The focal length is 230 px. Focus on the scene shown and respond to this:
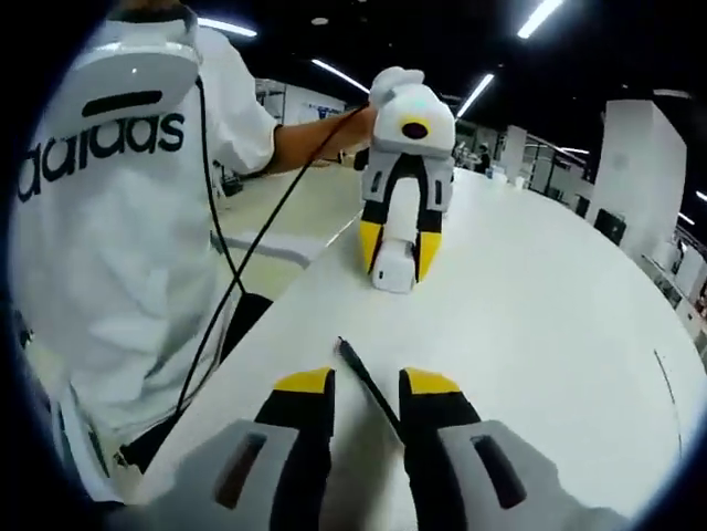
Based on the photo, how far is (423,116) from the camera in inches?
6.32

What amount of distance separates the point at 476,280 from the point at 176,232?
358 millimetres

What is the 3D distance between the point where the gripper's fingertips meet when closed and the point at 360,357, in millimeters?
35

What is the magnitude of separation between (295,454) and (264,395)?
0.092 m

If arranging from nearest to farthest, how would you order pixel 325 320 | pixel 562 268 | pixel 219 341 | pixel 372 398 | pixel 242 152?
pixel 372 398
pixel 325 320
pixel 219 341
pixel 242 152
pixel 562 268

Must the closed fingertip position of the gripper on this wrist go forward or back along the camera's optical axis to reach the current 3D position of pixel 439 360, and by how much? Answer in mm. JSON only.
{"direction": "forward", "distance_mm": 33}

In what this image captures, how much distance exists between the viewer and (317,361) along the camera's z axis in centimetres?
15.2

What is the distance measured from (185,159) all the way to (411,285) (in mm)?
293

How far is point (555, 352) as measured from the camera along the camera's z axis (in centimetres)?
16.4

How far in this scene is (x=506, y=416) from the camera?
11.7 cm

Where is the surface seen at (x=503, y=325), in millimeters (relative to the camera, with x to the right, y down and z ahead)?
(134, 54, 196)

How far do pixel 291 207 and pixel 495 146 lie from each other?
5.727 metres

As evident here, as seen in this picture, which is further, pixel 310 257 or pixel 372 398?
pixel 310 257

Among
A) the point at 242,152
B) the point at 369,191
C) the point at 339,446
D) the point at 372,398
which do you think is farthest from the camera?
the point at 242,152

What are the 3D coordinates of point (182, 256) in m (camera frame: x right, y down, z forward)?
(-0.217, -0.017, 0.212)

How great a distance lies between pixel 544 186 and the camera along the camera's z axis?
15.712ft

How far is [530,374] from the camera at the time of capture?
0.146 m

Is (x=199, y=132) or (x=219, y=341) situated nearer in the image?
(x=199, y=132)

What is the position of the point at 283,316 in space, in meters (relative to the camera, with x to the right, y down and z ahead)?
(-0.069, 0.039, 0.182)

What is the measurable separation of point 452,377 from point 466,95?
634.5 cm

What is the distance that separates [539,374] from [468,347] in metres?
0.075

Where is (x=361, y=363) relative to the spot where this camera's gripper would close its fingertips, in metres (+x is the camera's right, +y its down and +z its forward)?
(-0.014, 0.007, 0.020)

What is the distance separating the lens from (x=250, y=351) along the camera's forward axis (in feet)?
0.487

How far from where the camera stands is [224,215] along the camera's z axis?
84.32 inches

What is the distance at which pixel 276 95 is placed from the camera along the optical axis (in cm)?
369.5

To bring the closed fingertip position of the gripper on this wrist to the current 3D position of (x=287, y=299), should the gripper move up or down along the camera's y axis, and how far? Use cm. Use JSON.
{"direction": "up", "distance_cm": 2.9}

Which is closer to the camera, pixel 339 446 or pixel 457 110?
pixel 339 446
